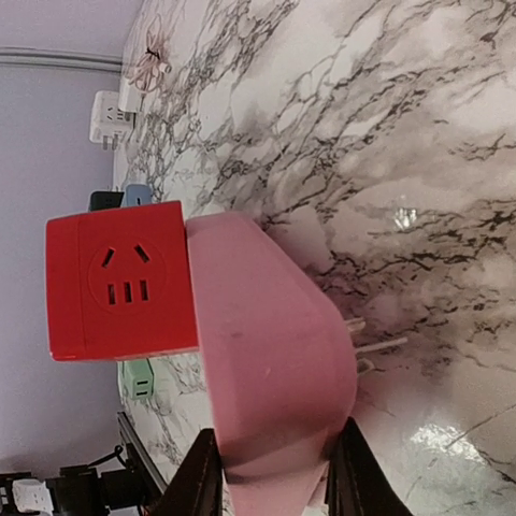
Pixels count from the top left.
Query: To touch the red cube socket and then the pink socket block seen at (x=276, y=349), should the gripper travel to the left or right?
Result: right
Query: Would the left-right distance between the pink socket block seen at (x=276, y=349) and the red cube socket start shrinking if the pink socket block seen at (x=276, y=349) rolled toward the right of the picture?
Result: no
